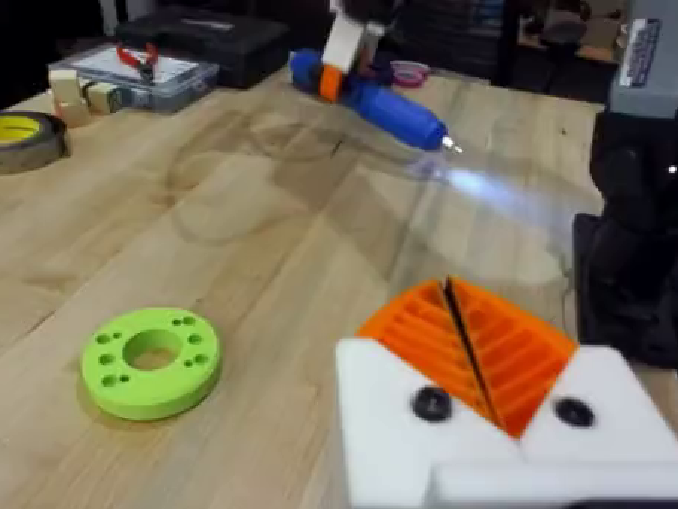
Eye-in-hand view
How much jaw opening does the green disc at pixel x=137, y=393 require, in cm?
8.6 centimetres
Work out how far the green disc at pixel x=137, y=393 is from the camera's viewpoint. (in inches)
12.9 inches
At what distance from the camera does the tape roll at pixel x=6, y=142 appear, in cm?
59.7 centimetres
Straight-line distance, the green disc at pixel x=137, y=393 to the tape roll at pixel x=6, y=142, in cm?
41.6 centimetres
